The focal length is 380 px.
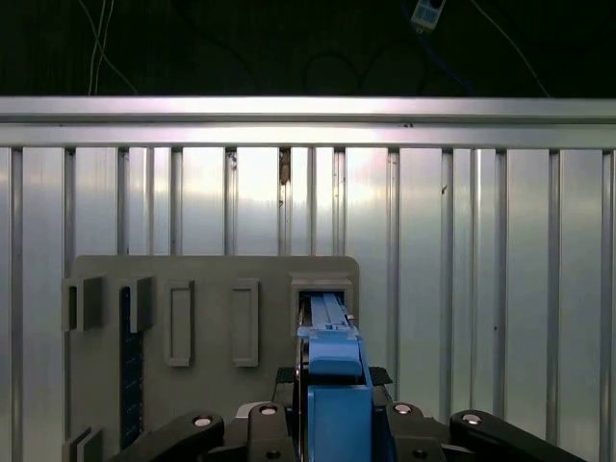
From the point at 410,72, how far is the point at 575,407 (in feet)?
3.40

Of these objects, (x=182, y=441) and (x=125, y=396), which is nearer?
(x=182, y=441)

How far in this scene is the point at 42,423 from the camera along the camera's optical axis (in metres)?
0.28

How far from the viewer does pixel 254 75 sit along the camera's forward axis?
1.12 metres

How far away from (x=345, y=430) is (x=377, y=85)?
1.13 meters

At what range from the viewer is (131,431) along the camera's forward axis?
0.840 feet

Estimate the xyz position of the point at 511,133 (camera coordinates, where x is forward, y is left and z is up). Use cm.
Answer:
(28.0, -15.2, 7.5)

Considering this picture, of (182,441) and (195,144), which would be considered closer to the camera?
(182,441)

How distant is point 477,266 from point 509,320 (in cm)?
4.7

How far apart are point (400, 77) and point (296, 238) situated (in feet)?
3.27

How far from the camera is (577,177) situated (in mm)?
282

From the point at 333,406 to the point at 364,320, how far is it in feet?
0.54

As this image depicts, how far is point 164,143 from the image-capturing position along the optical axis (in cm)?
28.3

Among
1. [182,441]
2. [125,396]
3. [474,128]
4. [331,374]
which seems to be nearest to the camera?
[182,441]

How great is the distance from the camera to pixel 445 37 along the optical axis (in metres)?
1.11

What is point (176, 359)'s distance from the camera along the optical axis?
0.863 ft

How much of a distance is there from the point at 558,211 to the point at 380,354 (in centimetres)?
17.1

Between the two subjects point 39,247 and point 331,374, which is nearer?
point 331,374

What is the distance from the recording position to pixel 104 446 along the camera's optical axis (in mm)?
272

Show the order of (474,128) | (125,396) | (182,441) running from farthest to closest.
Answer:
(474,128) > (125,396) > (182,441)

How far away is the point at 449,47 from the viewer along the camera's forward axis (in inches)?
43.85

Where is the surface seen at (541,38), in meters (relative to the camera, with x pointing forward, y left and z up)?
(1.117, -0.697, 0.581)

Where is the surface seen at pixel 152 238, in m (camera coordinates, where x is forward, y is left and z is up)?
(0.282, 0.113, -0.002)
